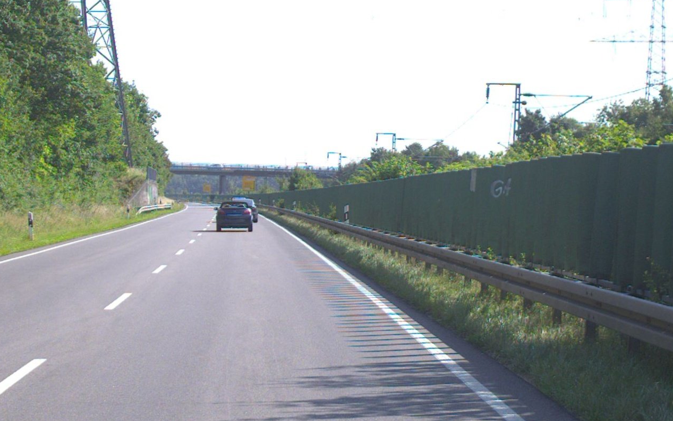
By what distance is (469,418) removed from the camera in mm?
12763

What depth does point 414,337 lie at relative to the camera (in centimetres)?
1977

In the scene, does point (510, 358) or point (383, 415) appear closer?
point (383, 415)

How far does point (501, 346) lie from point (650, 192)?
3574mm

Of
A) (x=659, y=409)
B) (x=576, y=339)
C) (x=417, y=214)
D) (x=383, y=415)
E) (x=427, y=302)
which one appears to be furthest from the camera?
(x=417, y=214)

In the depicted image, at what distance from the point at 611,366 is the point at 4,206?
53295 millimetres

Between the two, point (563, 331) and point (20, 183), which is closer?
point (563, 331)

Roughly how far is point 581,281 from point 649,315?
126 inches

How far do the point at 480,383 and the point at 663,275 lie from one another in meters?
1.74

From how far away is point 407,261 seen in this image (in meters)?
36.6

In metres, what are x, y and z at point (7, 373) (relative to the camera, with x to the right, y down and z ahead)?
(-2.83, 1.39, 15.54)

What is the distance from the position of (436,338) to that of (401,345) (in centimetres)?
81

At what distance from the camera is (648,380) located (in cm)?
1398

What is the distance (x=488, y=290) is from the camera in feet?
86.0

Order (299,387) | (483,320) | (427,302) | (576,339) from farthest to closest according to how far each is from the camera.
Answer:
1. (427,302)
2. (483,320)
3. (576,339)
4. (299,387)

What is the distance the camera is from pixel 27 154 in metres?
73.5

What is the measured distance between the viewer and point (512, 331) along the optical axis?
18.9m

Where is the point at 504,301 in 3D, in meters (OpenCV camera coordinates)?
(2.17, 1.17, 23.63)

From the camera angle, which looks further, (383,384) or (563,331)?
(563,331)

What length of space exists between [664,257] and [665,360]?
0.90 metres

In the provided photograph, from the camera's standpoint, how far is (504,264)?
2235 cm

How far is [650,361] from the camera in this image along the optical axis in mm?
15379

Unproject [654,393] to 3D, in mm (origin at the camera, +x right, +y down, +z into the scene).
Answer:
(2238, 1280, 12902)
